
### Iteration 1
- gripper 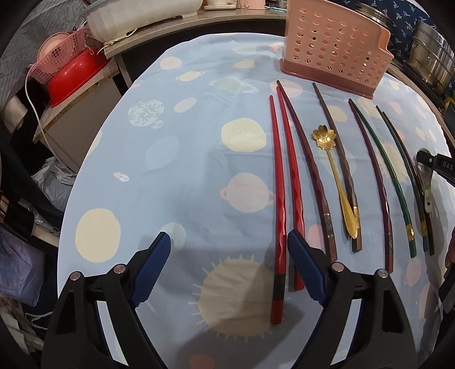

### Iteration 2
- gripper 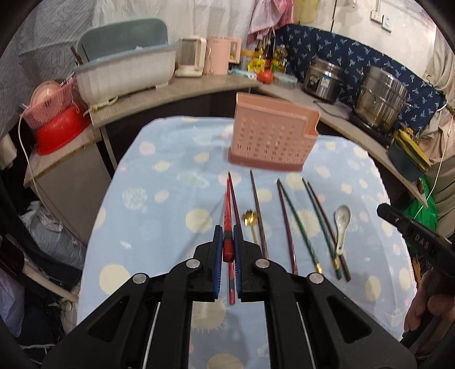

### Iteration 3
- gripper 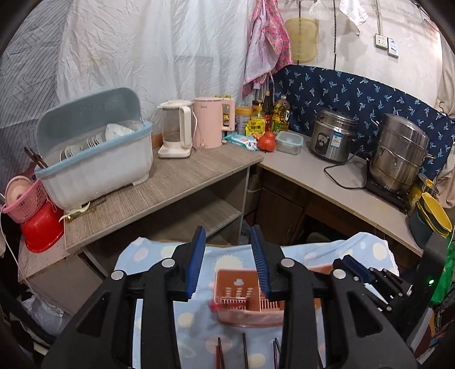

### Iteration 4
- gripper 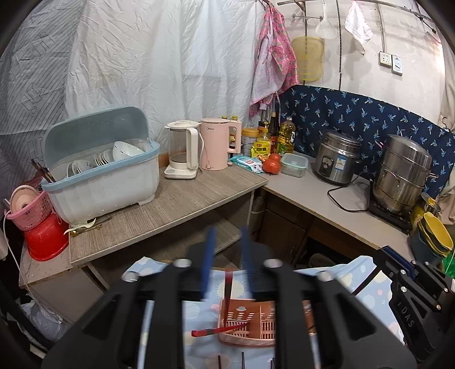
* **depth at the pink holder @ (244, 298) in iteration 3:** 284 mm
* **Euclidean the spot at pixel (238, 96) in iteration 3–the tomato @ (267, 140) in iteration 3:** 402 mm
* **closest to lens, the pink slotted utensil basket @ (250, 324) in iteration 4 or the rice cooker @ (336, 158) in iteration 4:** the pink slotted utensil basket
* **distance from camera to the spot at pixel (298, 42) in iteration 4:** 930 mm
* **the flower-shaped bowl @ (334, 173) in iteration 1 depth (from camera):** 147 mm
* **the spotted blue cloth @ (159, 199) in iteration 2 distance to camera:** 310 mm
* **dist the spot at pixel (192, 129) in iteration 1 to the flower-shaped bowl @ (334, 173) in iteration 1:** 152 mm
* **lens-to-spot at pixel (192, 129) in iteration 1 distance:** 178 mm
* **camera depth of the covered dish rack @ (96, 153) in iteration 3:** 362 mm
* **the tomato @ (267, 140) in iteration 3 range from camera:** 850 mm
